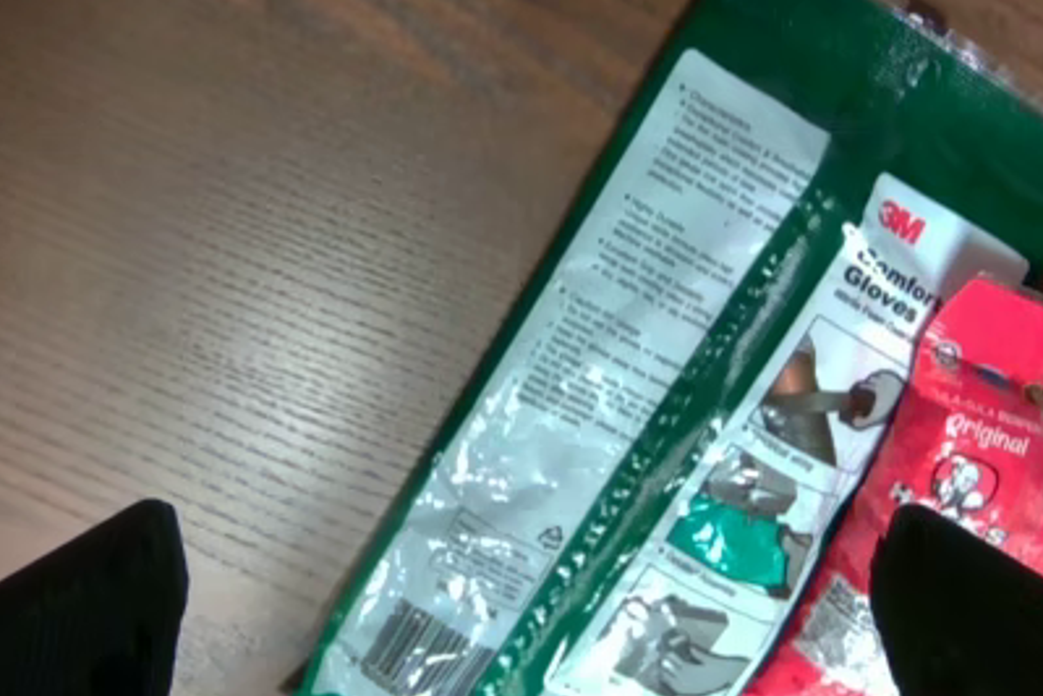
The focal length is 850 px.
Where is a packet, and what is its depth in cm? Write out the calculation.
Position in the image: (827, 174)
Edge pixels: (516, 309), (835, 510)
Span in pixels = √((835 − 516)² + (510 − 309)²) = 377 px
Real span ≈ 11.9 cm
Distance = focal length × real span / span in pixels = 850 × 11.9 / 377 = 26.8 cm
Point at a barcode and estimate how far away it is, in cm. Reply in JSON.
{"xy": [422, 663], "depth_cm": 27.9}
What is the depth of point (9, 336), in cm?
26.4
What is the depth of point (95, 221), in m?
0.257
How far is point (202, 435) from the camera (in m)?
0.273
